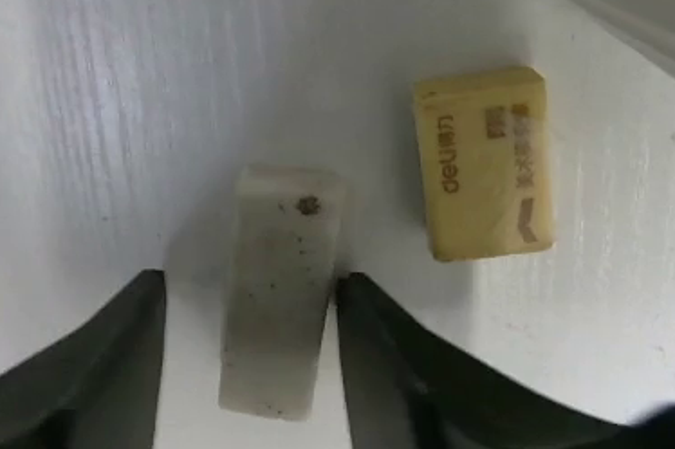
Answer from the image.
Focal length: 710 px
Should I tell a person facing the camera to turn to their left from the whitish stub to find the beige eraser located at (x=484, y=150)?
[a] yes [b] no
a
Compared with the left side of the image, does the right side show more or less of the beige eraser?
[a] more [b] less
a
